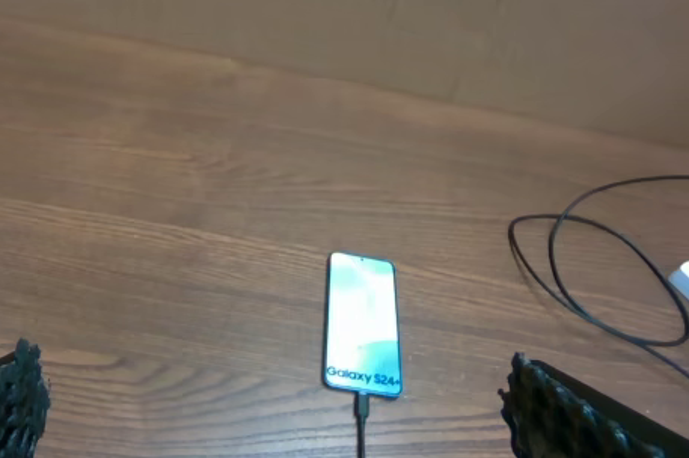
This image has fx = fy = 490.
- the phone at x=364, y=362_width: 7 centimeters.
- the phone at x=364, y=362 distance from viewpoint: 47 centimeters.
